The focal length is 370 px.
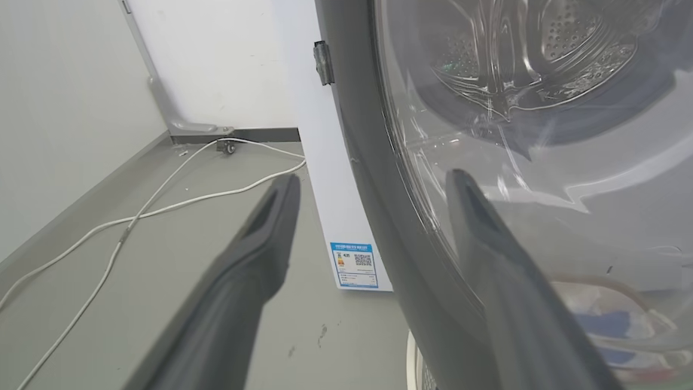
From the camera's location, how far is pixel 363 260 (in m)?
0.617

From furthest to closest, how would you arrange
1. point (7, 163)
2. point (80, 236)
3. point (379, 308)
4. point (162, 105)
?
1. point (162, 105)
2. point (80, 236)
3. point (7, 163)
4. point (379, 308)

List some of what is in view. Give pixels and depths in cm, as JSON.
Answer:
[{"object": "blue-edged sticker", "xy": [355, 265], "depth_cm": 62.9}]

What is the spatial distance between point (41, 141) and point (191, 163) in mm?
387

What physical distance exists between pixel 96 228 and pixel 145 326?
41.1cm

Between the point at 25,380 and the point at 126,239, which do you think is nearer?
the point at 25,380

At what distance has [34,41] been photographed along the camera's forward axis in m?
0.836

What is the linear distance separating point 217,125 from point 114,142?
29.0cm

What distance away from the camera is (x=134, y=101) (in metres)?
1.119

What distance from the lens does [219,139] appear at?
1.212 metres

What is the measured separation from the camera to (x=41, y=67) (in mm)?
857

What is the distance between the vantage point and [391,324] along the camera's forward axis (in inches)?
25.19

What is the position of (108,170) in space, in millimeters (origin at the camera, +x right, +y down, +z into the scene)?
(-638, -68, 1053)

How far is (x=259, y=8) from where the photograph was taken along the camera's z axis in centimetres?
96.3

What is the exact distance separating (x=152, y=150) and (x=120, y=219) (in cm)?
26.9

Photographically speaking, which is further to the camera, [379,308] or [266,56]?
[266,56]

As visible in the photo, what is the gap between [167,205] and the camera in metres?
1.046

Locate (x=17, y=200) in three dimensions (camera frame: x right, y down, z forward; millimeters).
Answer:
(-699, 11, 845)
